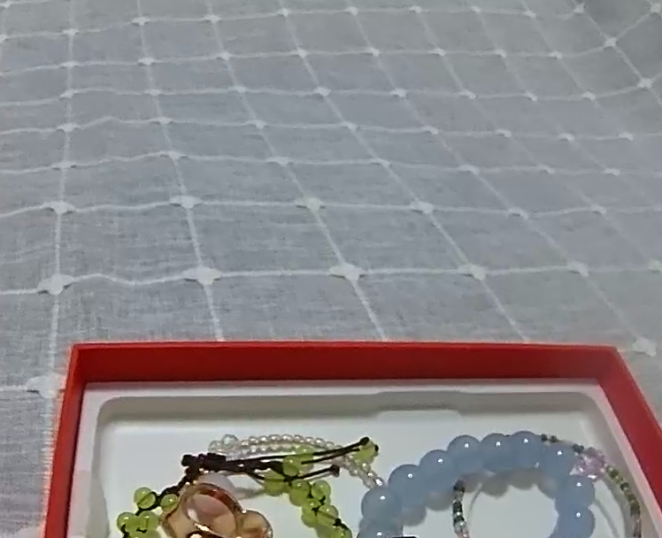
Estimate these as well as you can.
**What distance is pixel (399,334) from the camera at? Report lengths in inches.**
around 11.5 inches

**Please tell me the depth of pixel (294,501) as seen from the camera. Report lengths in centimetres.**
around 16.2 centimetres

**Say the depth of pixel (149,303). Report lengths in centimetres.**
around 28.0 centimetres

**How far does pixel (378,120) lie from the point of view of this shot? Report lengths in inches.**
around 20.9 inches

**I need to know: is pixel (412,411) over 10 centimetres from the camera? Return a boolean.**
true

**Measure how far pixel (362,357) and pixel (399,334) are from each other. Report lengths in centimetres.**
around 10.4 centimetres

